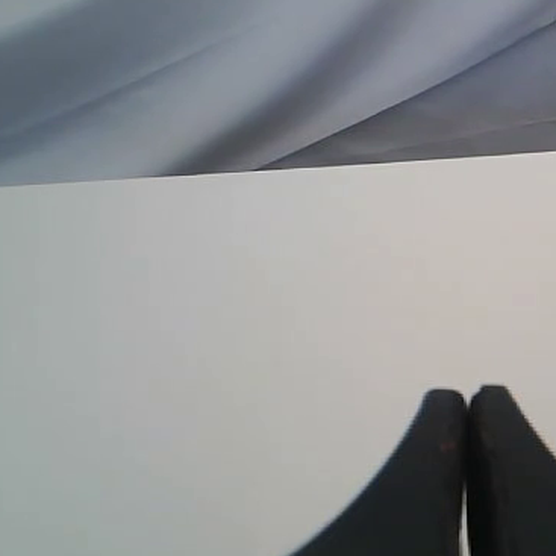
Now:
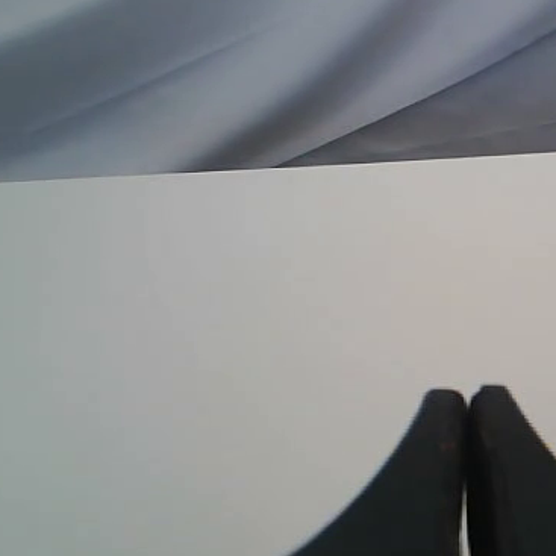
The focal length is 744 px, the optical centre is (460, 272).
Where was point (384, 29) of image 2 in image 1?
[364, 30]
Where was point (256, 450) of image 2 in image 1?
[241, 454]
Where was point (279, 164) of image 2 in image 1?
[261, 166]
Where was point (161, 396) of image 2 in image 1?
[144, 401]
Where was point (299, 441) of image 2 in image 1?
[284, 444]
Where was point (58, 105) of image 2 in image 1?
[35, 108]
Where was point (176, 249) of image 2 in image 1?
[157, 253]
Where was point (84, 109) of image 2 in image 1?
[61, 112]
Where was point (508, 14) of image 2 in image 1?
[488, 15]
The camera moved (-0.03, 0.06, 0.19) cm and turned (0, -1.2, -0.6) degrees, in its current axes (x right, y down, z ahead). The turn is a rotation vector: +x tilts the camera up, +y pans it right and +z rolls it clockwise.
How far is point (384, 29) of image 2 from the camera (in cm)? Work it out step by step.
Match in image 1: (364, 30)
Lens distortion: small
Corrected for the turn = (364, 30) rotated by (0, 1.2, 0.6) degrees = (382, 30)
Parallax in x = 382 - 384 = -2 px, too small to triangulate
Depth ≈ 108.2 cm
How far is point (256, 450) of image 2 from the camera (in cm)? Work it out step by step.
Match in image 1: (241, 454)
Lens distortion: small
Corrected for the turn = (241, 454) rotated by (0, 1.2, 0.6) degrees = (256, 451)
Parallax in y = 451 - 450 = 1 px, too small to triangulate
Depth ≈ 37.9 cm
